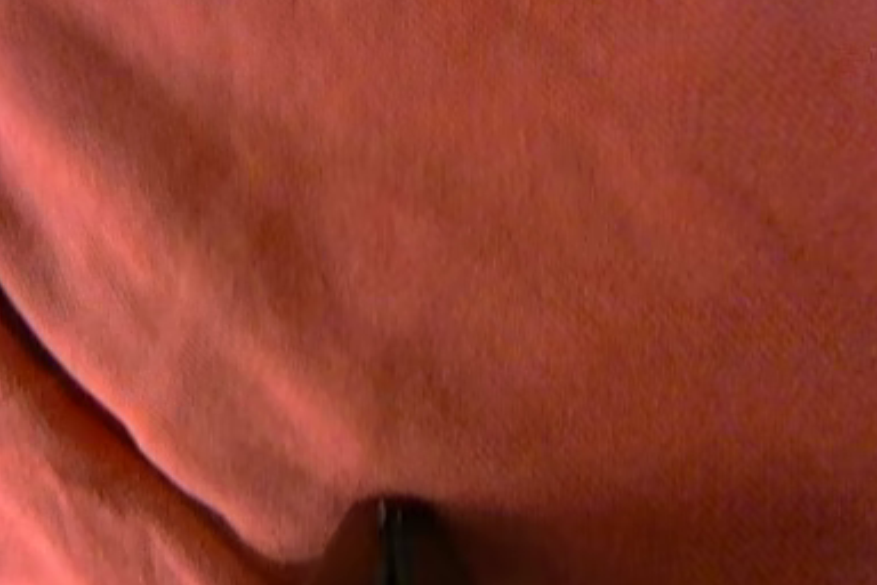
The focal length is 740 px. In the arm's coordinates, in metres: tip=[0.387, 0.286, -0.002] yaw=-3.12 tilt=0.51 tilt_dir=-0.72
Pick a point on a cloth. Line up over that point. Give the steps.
Cloth: at (254, 190)
Going straight down, the gripper lands at: (390, 534)
Gap right in the picture ≈ -0.020 m
Gap up in the picture ≈ 0.044 m
Picture right, in the arm's axes = (cos(yaw), sin(yaw)) = (cos(-3.12), sin(-3.12)) = (-1.000, -0.022)
Picture up, in the arm's axes = (-sin(yaw), cos(yaw)) = (0.022, -1.000)
Move = gap right × picture right + gap up × picture up = -0.020 × (-1.000, -0.022) + 0.044 × (0.022, -1.000) = (0.021, -0.044) m
Target = tip + move = (0.387, 0.286) + (0.021, -0.044) = (0.408, 0.242) m
Distance to move = √(0.021² + (-0.044)²) = 0.049 m
Already lined up (within 0.02 m)? 0.049 ≥ 0.02, so no
